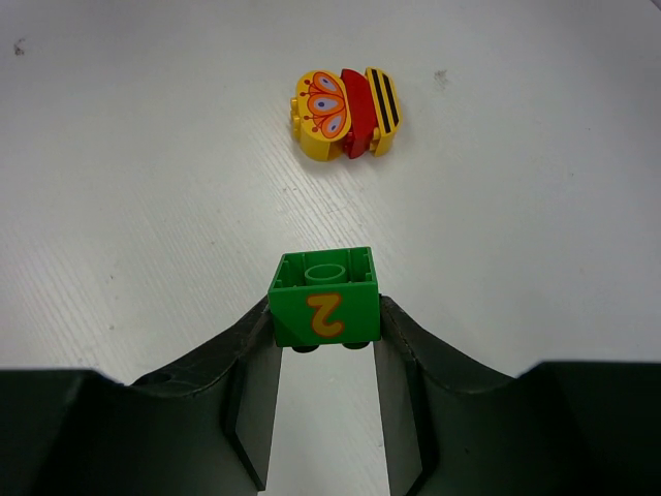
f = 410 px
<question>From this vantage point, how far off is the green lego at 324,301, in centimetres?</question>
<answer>11.6</answer>
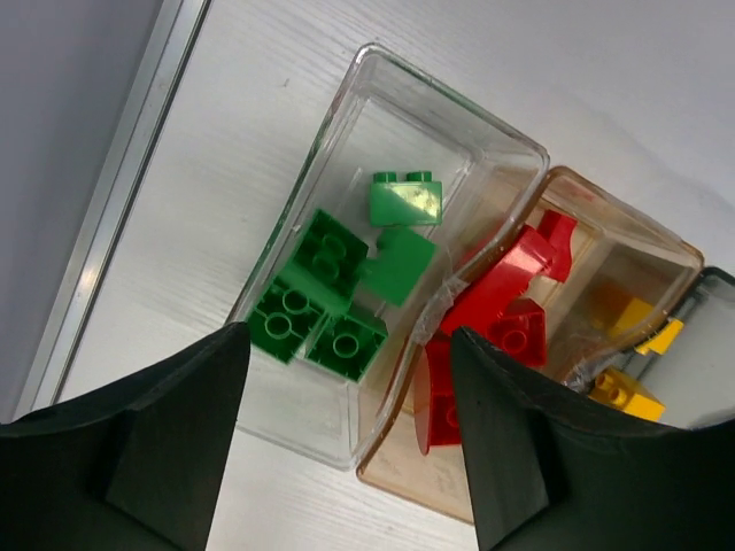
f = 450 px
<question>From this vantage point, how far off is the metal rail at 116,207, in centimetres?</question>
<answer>22.6</answer>
